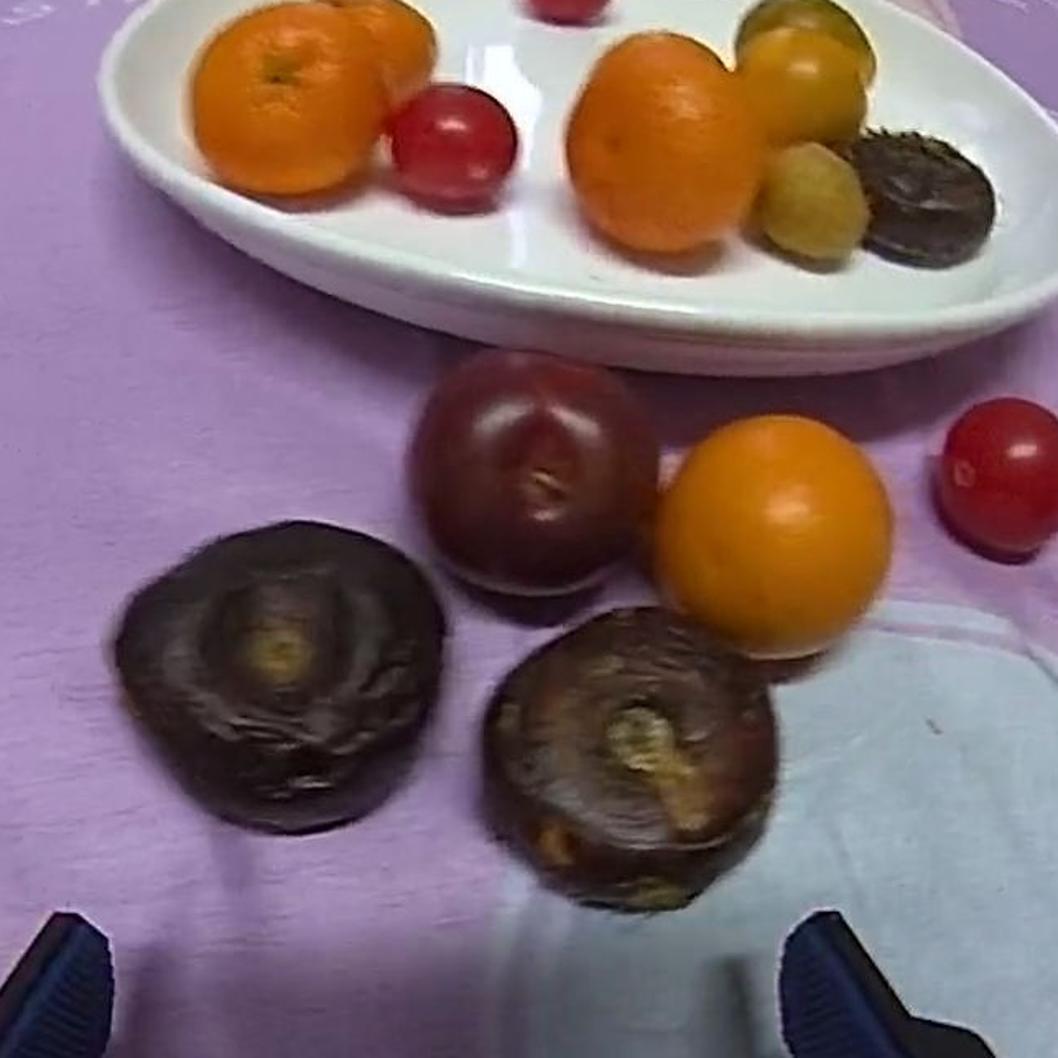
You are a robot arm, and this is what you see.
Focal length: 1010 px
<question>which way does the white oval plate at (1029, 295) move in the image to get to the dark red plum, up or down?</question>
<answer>down</answer>
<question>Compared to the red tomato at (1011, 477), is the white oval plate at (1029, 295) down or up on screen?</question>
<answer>up</answer>
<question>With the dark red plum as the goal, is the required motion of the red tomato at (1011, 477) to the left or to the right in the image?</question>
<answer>left</answer>
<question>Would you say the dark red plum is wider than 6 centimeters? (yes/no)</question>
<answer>No</answer>
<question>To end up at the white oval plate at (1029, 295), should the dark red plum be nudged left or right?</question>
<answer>right</answer>
